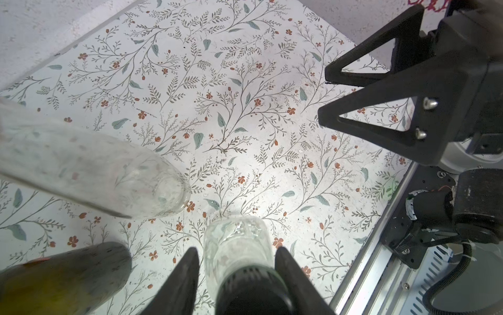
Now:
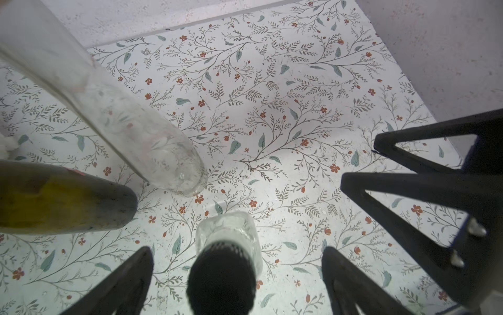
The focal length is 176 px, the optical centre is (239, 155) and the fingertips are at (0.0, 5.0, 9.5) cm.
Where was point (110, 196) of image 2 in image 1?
[93, 262]
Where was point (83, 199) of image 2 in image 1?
[63, 285]
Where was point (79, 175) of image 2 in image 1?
[42, 262]
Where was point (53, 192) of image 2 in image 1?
[19, 301]
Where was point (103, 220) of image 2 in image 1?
[99, 292]
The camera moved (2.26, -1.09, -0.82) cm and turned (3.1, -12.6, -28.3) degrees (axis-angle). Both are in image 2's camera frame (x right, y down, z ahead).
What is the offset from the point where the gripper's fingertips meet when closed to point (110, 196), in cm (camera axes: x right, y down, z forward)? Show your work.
In image 1: (93, 262)
Lens distortion: small
Without the rotation = (93, 262) rotated by (-3.1, 12.6, 28.3) degrees = (117, 194)
Parallax in x = 117 − 110 = 7 px, too small to triangulate
Estimated depth ≈ 27.3 cm
Right of the camera ≈ -19.9 cm
Down from the camera ≈ 6.0 cm
Offset = (right, down, depth) − fingertips = (-19.9, 6.0, 27.3) − (0.0, 5.0, 9.5) = (-19.9, 1.0, 17.8) cm
If I closed now, would that point be between the fingertips? no
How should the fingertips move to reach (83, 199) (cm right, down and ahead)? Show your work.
In image 1: (63, 285)
Lens distortion: small, but non-square pixels can throw off triangulation
Estimated depth ≈ 22.5 cm
Right of the camera ≈ -19.9 cm
Down from the camera ≈ 5.3 cm
Offset = (right, down, depth) − fingertips = (-19.9, 5.3, 22.5) − (0.0, 5.0, 9.5) = (-19.9, 0.3, 13.0) cm
If I closed now, would that point be between the fingertips? no
